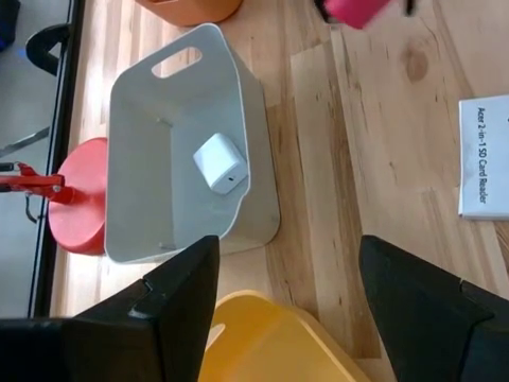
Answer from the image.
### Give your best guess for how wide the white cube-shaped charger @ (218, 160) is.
About 42 millimetres

